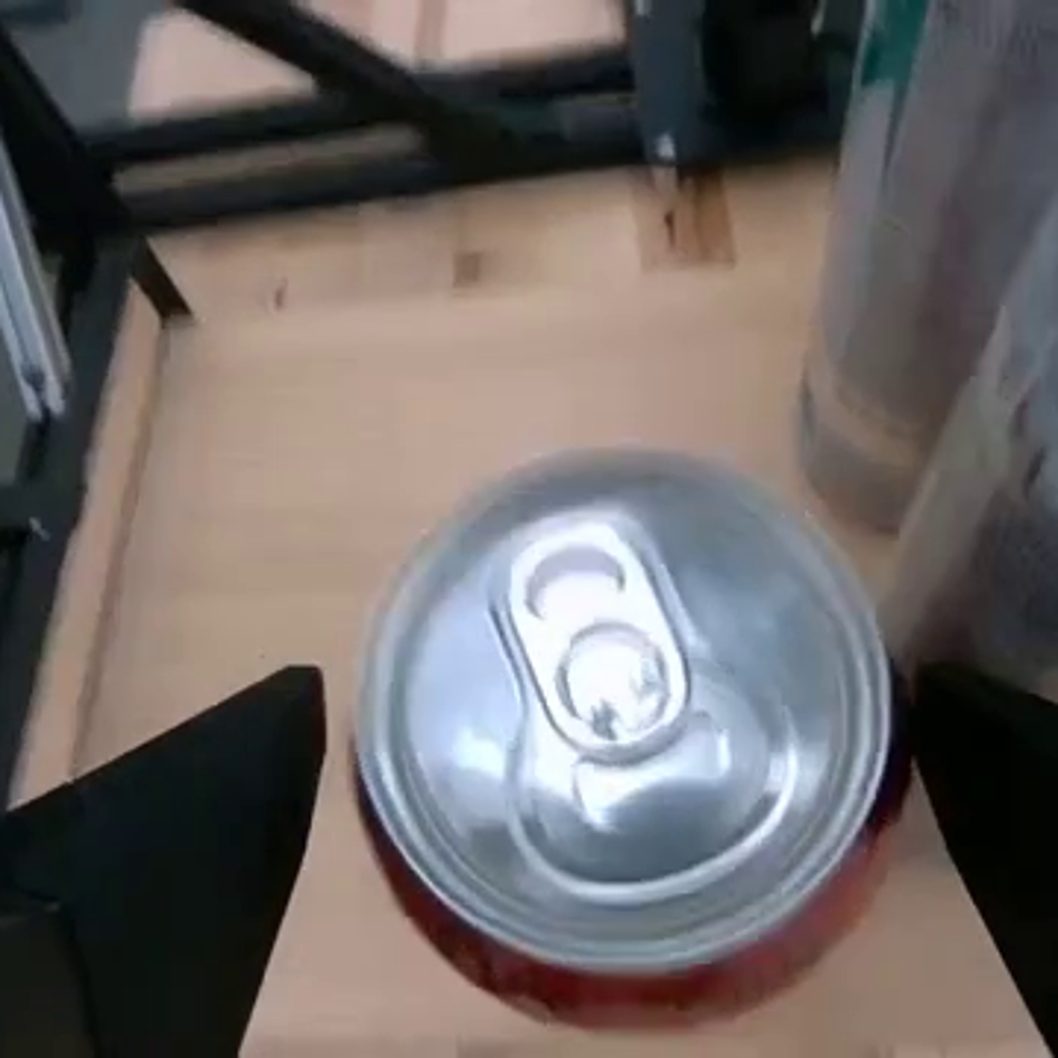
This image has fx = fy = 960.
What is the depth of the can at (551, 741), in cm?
8.6
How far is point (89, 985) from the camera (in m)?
0.062
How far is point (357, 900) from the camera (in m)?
0.216
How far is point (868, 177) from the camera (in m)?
0.155
